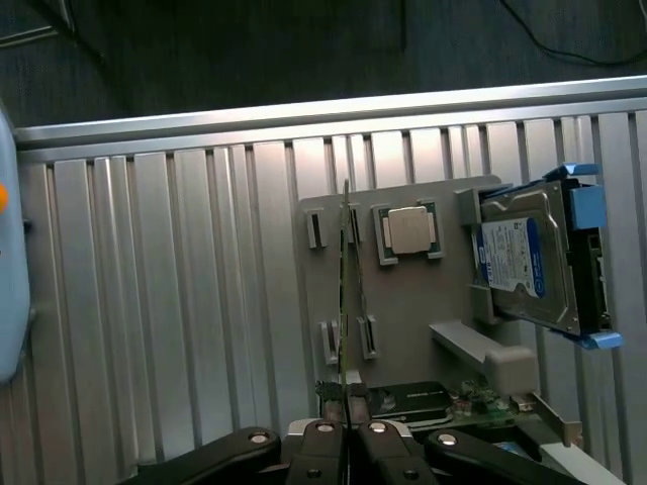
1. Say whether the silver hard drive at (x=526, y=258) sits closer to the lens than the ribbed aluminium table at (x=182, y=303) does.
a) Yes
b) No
a
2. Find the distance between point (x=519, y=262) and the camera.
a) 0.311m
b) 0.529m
a
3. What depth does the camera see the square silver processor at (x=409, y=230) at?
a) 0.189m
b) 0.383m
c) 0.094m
b
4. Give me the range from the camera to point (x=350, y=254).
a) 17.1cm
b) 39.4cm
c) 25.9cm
b
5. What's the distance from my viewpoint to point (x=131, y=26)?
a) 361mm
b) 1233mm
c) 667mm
b
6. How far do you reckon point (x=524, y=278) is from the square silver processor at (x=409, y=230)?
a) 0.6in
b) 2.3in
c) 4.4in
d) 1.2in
c
